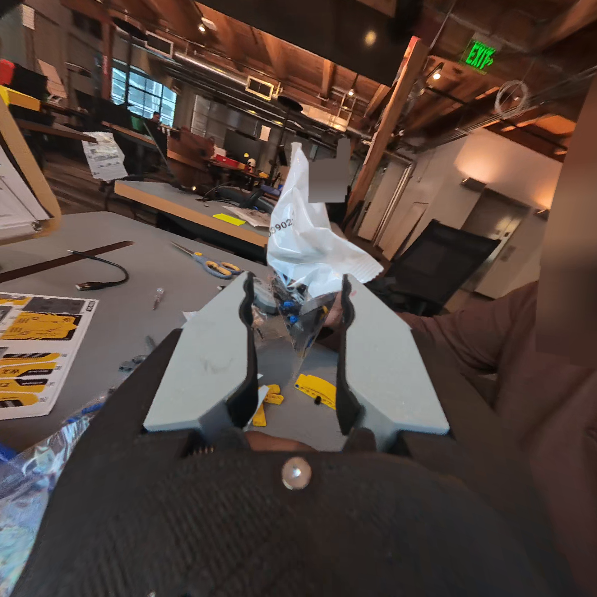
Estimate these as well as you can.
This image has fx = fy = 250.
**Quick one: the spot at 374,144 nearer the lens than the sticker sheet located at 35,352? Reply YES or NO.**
NO

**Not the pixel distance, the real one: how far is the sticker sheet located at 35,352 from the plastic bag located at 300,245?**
~0.30 metres

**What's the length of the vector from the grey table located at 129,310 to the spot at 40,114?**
~1.99 metres

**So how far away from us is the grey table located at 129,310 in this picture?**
~0.36 metres

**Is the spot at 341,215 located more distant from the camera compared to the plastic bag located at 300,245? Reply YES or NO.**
YES

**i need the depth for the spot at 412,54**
~3.08 metres

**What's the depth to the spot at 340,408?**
~0.08 metres

